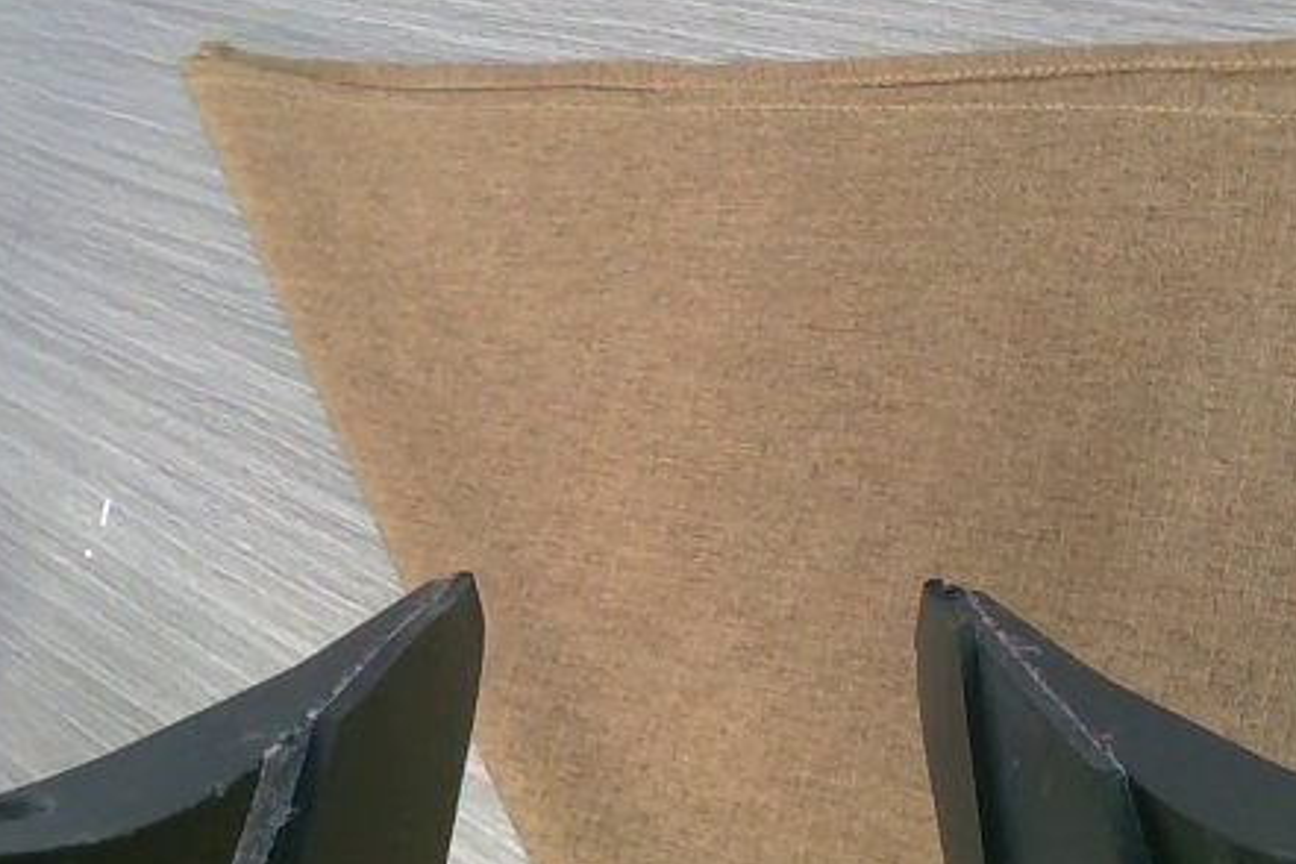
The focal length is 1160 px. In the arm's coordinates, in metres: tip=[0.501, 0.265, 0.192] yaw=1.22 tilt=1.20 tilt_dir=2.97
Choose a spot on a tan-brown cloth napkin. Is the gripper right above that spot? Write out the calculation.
Tan-brown cloth napkin: pixel (1124, 339)
Where the gripper would land: (972, 716)
Offset right in the picture ≈ 0.046 m
Offset up in the picture ≈ 0.096 m
Picture right, in the arm's axes = (cos(yaw), sin(yaw)) = (cos(1.22), sin(1.22)) = (0.344, 0.939)
Picture up, in the arm's axes = (-sin(yaw), cos(yaw)) = (-0.939, 0.344)
Move = offset right × picture right + offset up × picture up = 0.046 × (0.344, 0.939) + 0.096 × (-0.939, 0.344) = (-0.074, 0.076) m
Target = tip + move = (0.501, 0.265) + (-0.074, 0.076) = (0.427, 0.341) m
Length of the move = √((-0.074)² + 0.076²) = 0.106 m
Lined up (within 0.02 m)? 0.106 ≥ 0.02, so no
